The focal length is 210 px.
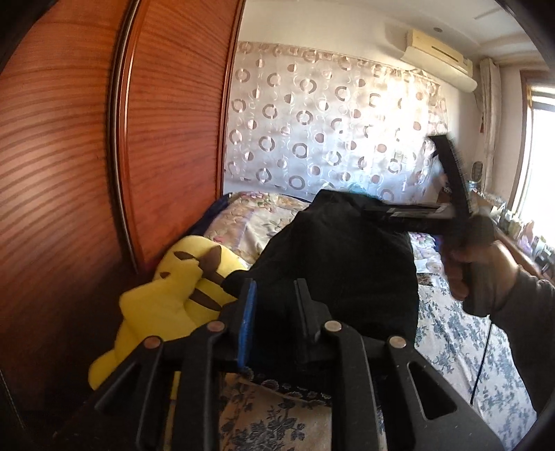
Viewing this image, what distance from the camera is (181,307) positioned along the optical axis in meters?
0.29

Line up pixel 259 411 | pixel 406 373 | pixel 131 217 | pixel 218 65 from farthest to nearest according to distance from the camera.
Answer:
pixel 218 65 → pixel 131 217 → pixel 259 411 → pixel 406 373

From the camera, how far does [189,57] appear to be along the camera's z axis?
524mm

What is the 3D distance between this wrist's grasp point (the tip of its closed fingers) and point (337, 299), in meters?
0.06

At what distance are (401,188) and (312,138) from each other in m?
1.00

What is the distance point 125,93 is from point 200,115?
0.45 m

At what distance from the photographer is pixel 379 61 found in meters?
1.32

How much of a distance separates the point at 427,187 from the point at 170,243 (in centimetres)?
224.0

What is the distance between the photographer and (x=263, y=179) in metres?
2.03

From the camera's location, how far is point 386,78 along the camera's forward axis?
1388 millimetres

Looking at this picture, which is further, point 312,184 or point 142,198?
point 312,184

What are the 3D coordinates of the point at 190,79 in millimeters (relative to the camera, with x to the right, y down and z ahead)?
(-316, -557, 594)

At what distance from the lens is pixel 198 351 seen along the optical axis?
6.1 centimetres

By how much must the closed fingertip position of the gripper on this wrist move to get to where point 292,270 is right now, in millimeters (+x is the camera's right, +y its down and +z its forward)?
(13, -2, 45)

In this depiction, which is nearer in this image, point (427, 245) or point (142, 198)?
point (142, 198)

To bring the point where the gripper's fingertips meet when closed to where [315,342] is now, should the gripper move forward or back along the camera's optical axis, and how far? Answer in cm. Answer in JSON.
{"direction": "back", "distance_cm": 5.8}

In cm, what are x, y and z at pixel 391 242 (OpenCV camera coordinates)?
(13.1, 1.3, 21.7)

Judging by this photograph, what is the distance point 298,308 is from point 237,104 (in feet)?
6.78

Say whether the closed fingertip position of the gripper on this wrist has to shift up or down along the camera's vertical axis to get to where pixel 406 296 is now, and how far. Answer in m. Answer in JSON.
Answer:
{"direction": "down", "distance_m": 0.023}

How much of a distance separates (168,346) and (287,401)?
15.1cm

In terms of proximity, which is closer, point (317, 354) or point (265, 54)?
point (317, 354)

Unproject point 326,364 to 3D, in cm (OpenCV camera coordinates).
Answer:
(1.9, 4.9, 6.6)

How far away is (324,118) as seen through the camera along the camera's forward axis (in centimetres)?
168.2

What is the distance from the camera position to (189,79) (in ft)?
1.94

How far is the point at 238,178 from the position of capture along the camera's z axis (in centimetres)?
206.0

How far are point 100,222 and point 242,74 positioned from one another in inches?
73.05

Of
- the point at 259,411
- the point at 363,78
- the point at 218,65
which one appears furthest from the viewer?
the point at 363,78
